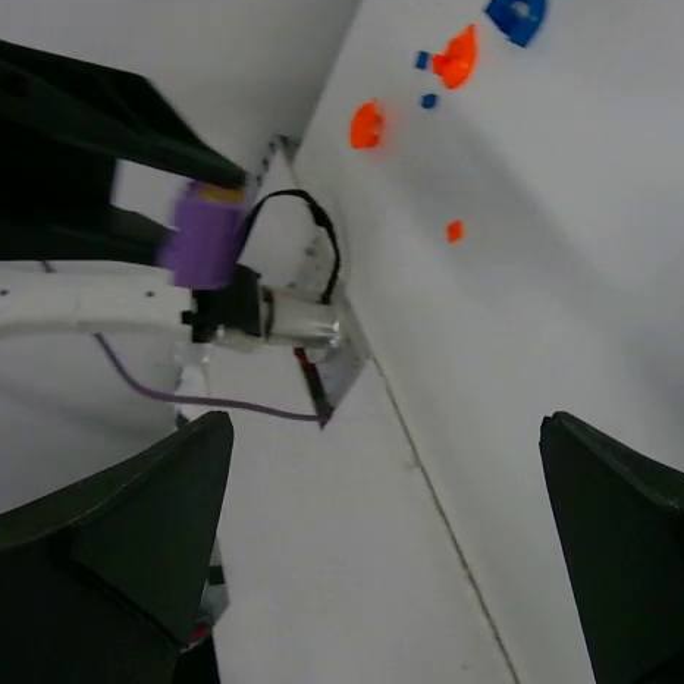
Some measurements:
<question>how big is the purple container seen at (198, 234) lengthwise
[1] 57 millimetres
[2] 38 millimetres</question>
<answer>[2] 38 millimetres</answer>
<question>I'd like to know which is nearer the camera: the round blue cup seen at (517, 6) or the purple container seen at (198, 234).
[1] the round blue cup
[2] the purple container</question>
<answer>[2] the purple container</answer>
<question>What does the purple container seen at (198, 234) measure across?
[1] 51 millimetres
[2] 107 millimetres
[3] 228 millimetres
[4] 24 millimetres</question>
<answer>[4] 24 millimetres</answer>
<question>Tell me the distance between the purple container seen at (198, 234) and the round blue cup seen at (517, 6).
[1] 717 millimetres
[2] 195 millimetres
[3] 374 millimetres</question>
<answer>[3] 374 millimetres</answer>
